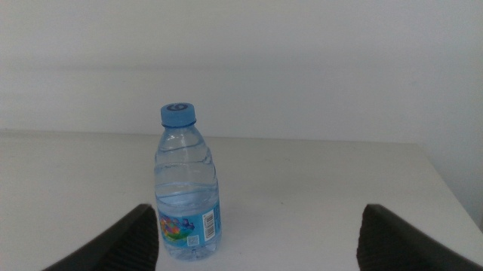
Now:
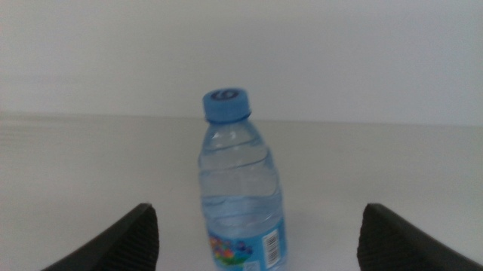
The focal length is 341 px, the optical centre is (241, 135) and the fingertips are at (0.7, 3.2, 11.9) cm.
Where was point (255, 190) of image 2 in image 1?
[198, 179]
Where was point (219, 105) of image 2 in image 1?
[173, 114]
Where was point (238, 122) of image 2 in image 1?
[186, 127]
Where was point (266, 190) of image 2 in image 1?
[207, 179]
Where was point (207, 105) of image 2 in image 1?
[163, 114]
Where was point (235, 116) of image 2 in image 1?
[184, 122]
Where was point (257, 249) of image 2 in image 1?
[198, 225]
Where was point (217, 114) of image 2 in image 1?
[171, 121]
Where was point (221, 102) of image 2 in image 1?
[174, 111]
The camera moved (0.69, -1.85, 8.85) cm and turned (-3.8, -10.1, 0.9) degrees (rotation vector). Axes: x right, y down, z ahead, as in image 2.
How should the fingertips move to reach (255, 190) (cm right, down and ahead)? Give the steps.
In image 1: (198, 179)
Lens distortion: small
With the camera's turn undone = (198, 179) rotated by (3.8, 10.1, -0.9) degrees = (259, 156)
Disparity in y = 156 − 190 = -34 px
Pixels from centre = 156 − 135 = 21 px
Depth = (focal length × move down − pixels from centre × move ahead) ÷ disparity = (341 × (-1.85) − 21 × 8.85) ÷ (-34) = (-630.85 − 185.85) ÷ (-34) = -816.7 ÷ (-34) = 24.0 cm
Right of the camera = (x − centre x) × depth ÷ focal length = (255 − 241) × 24.0 ÷ 341 = 1.0 cm
Down from the camera = (y − centre y) × depth ÷ focal length = (190 − 135) × 24.0 ÷ 341 = 3.9 cm
From the fingertips = (right, down, depth) − fingertips = (1.0, 3.9, 24.0) − (0.7, 3.2, 11.9) = (0.3, 0.7, 12.1) cm
Is that point where the fingertips would close? no
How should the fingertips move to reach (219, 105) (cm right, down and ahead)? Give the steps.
In image 1: (173, 114)
Lens distortion: small
With the camera's turn undone = (173, 114) rotated by (3.8, 10.1, -0.9) degrees = (233, 92)
Disparity in x = 233 − 219 = 14 px
Pixels from centre = 233 − 241 = -8 px
Depth = (focal length × move right − pixels from centre × move ahead) ÷ disparity = (341 × 0.69 − (-8) × 8.85) ÷ 14 = (235.29 − (-70.8)) ÷ 14 = 306.09 ÷ 14 = 21.9 cm
Right of the camera = (x − centre x) × depth ÷ focal length = (219 − 241) × 21.9 ÷ 341 = -1.4 cm
Down from the camera = (y − centre y) × depth ÷ focal length = (105 − 135) × 21.9 ÷ 341 = -1.9 cm
From the fingertips = (right, down, depth) − fingertips = (-1.4, -1.9, 21.9) − (0.7, 3.2, 11.9) = (-2.1, -5.1, 10.0) cm
Is that point where the fingertips would close? no
